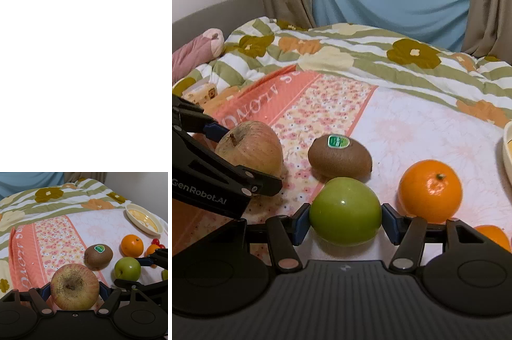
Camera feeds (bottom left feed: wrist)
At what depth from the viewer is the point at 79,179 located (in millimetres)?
944

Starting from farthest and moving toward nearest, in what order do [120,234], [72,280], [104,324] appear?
[120,234], [72,280], [104,324]

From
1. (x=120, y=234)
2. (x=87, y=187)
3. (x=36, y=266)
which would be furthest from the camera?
(x=87, y=187)

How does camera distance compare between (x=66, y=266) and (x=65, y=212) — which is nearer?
(x=66, y=266)

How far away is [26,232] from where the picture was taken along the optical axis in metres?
0.23

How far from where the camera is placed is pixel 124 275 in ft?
0.52

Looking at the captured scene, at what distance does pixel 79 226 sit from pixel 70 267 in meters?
0.18

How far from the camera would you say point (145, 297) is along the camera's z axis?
0.07 metres

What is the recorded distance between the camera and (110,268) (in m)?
0.21

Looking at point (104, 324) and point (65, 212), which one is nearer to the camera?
point (104, 324)

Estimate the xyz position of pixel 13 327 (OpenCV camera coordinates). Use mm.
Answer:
(-39, 41, 32)

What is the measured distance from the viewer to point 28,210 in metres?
0.56

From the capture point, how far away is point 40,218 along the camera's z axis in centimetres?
56.4

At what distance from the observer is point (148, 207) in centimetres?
82.4

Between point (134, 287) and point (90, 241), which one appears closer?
point (134, 287)

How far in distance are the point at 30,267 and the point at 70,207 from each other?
574mm

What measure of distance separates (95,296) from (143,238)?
0.28 metres

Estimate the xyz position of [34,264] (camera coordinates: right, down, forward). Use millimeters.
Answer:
(-107, 17, 190)

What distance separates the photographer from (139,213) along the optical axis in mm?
376

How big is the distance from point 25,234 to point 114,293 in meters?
0.26

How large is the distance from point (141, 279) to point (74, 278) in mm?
179

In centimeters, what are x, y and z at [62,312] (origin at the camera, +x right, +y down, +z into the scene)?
(-1.4, 3.9, 5.8)

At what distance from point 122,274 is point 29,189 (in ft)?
4.78
